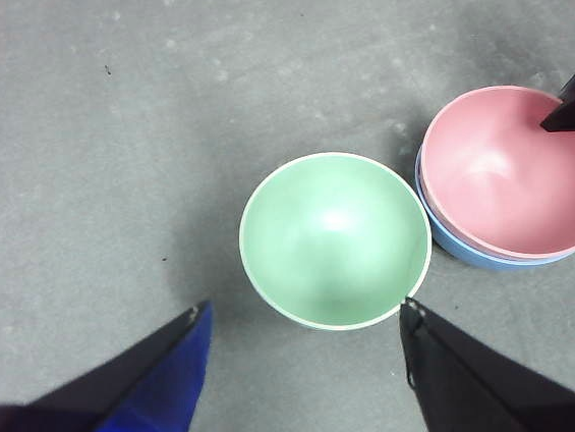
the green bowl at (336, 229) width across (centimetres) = 15
